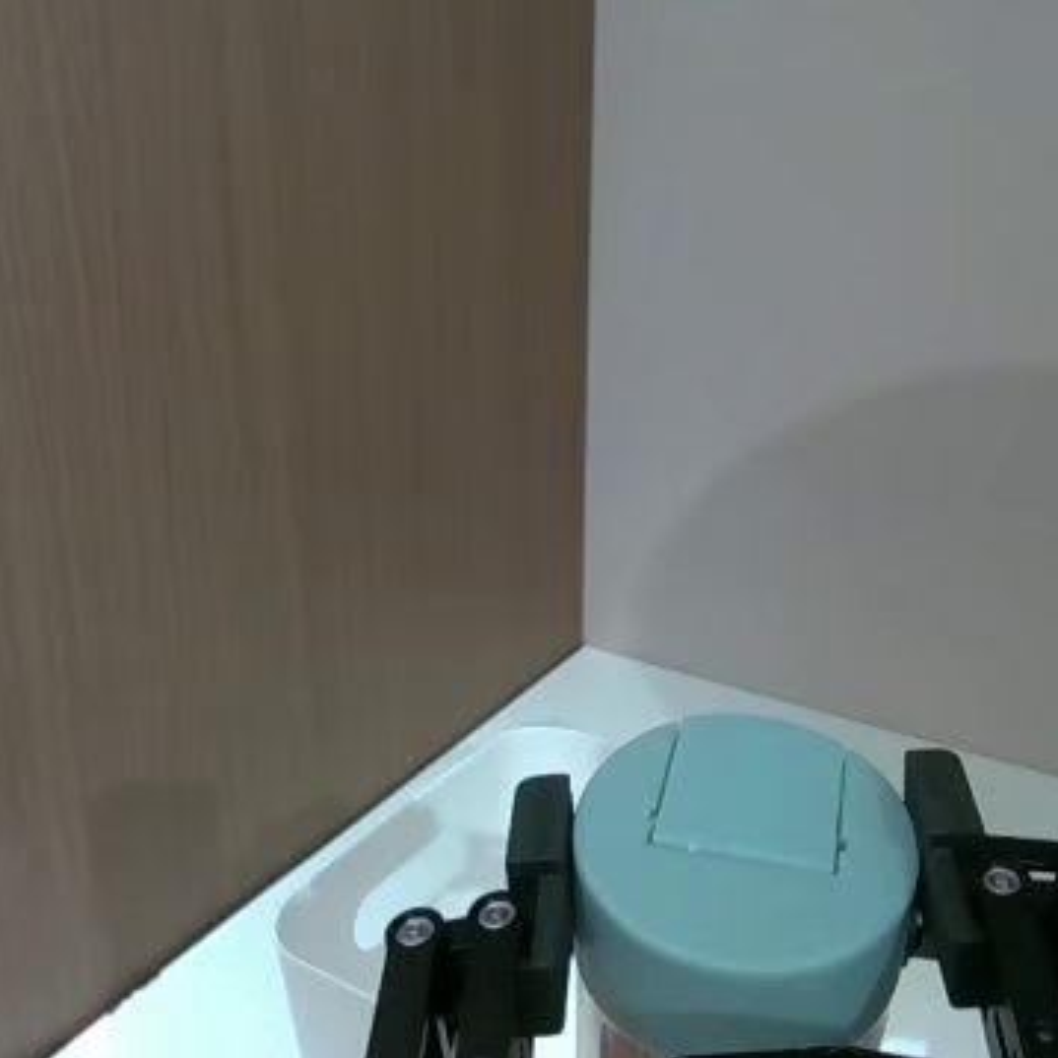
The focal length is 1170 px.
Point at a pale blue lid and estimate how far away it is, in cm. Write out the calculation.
Pixel: (734, 873)
Edge pixels: (579, 888), (918, 879)
Span in pixels = √((918 − 579)² + (888 − 879)²) = 339 px
Real span ≈ 4.8 cm
Distance from the camera = focal length × real span ÷ span in pixels = 1170 × 4.8 ÷ 339 = 16.6 cm
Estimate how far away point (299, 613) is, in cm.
63.7
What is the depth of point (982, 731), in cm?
79.5
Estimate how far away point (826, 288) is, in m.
0.75
